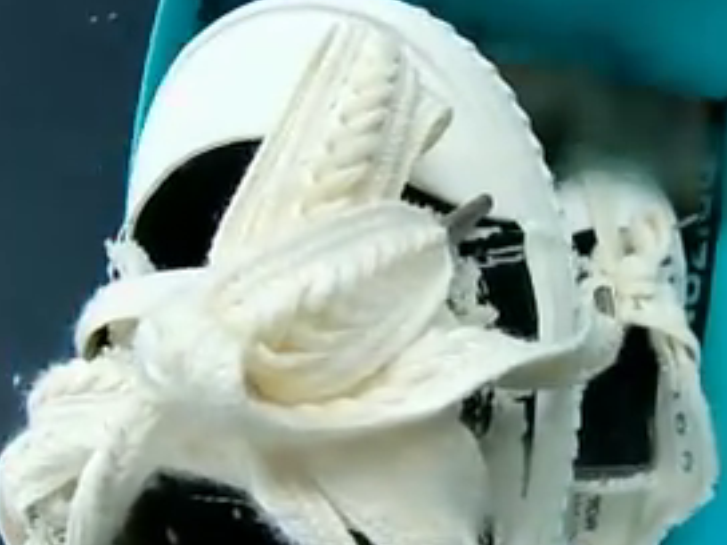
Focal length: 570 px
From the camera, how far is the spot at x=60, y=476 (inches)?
roughly 2.7 inches

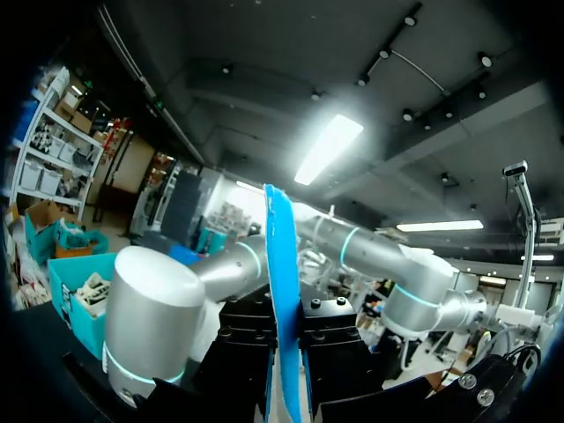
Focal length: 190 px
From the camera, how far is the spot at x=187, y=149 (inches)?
roughly 193.4 inches

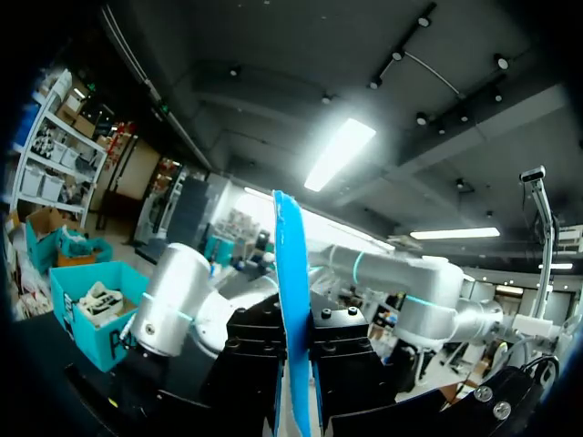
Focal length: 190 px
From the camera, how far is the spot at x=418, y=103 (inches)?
roughly 68.8 inches

